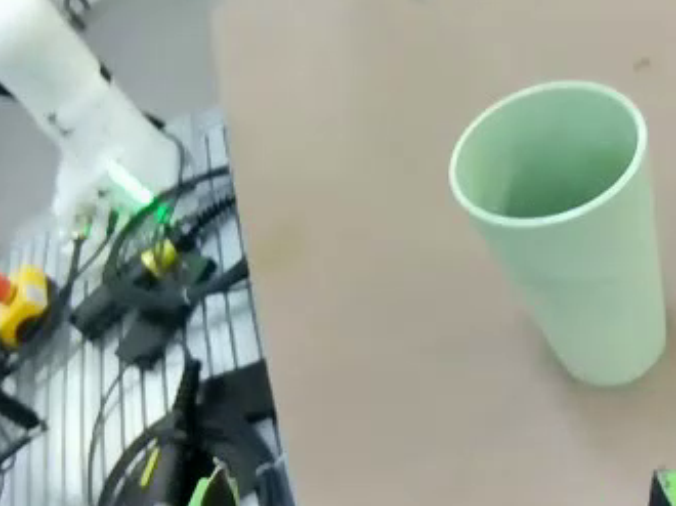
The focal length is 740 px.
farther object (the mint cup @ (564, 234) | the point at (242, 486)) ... the point at (242, 486)
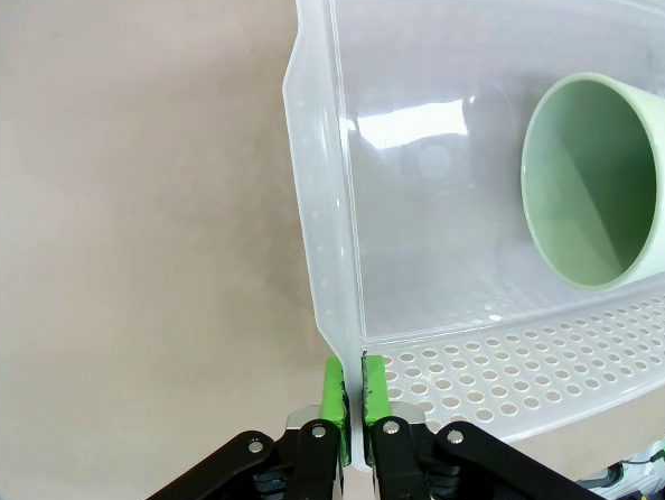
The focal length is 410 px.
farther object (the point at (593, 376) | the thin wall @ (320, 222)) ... the point at (593, 376)
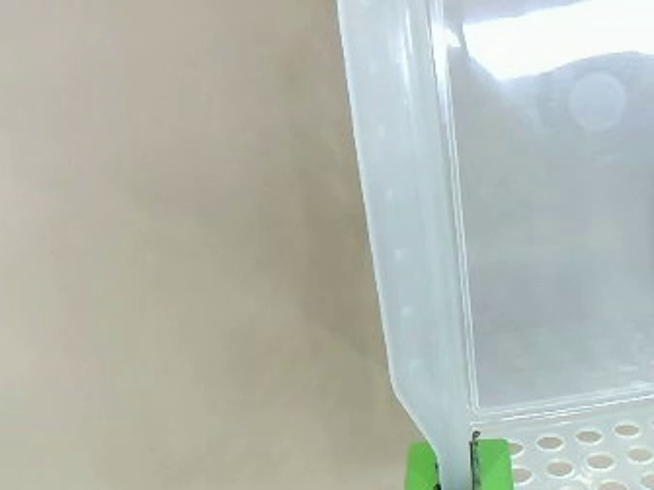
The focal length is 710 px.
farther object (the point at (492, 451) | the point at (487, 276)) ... the point at (487, 276)
